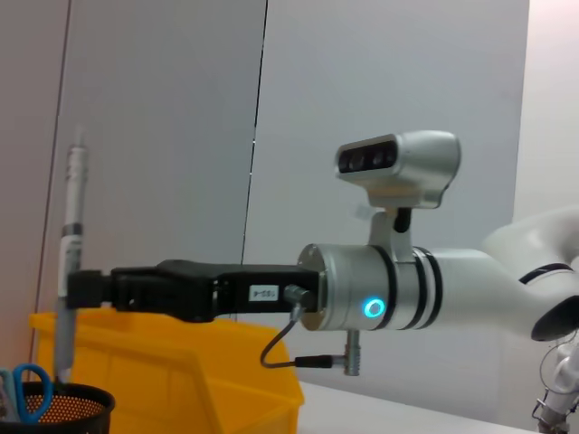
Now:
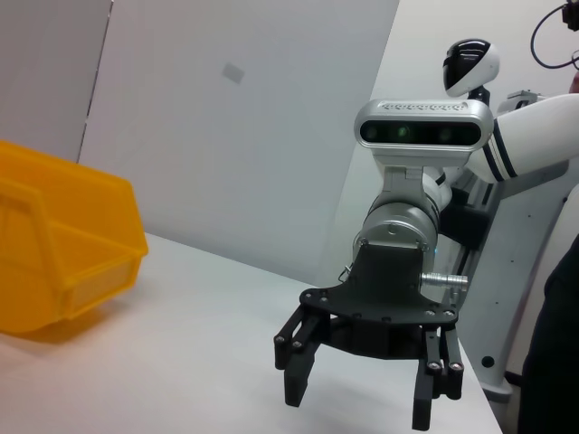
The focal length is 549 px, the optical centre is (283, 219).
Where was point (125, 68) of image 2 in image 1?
[267, 228]
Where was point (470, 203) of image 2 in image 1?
out of view
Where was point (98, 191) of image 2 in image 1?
[251, 344]
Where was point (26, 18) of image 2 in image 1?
[180, 203]
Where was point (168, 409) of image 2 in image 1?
out of view
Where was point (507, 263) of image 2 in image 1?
out of view
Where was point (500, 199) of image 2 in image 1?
out of view
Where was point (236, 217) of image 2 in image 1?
[392, 355]
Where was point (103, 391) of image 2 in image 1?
out of view
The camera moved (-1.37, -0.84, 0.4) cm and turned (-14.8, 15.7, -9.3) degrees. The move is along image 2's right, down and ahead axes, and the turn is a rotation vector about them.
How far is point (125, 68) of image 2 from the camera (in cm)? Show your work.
Match in image 1: (267, 228)
Lens distortion: small
With the camera's turn undone = (267, 228) rotated by (14.8, -15.7, 9.3) degrees = (119, 64)
Disparity in x = 119 - 125 = -6 px, too small to triangulate
Depth ≈ 81.8 cm
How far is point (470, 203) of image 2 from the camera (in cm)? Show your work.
Match in image 1: out of view, so can't triangulate
Depth ≈ 200.4 cm
